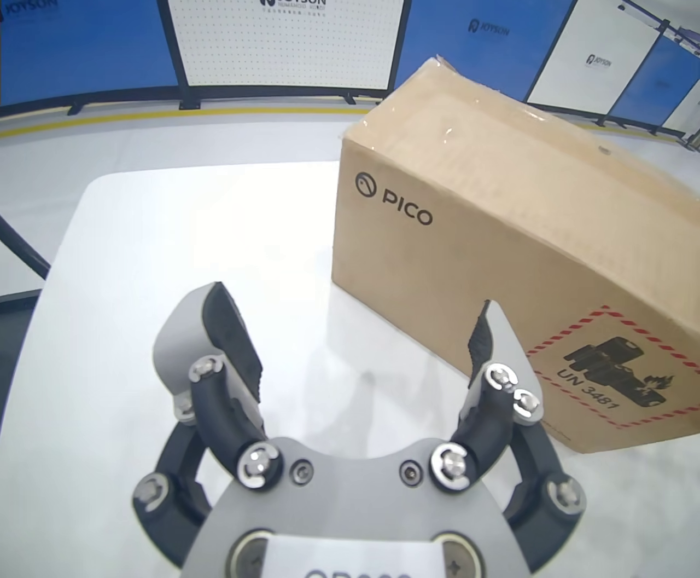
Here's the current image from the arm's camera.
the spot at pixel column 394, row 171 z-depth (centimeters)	16.9
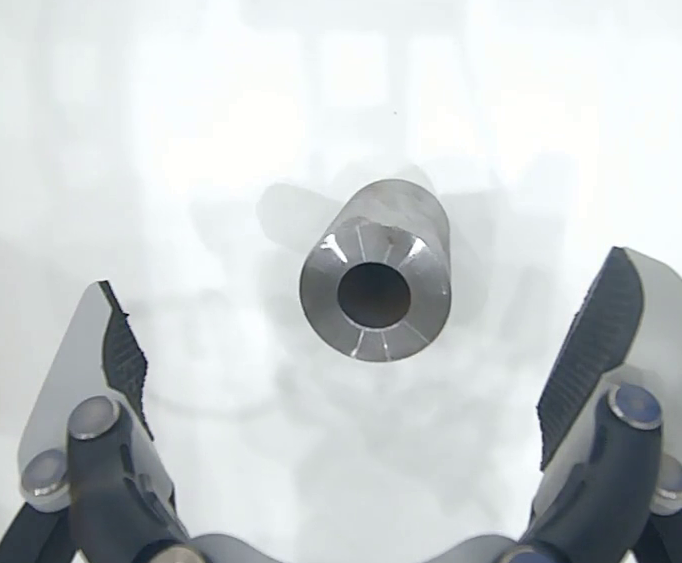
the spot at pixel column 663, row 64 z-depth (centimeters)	12.9
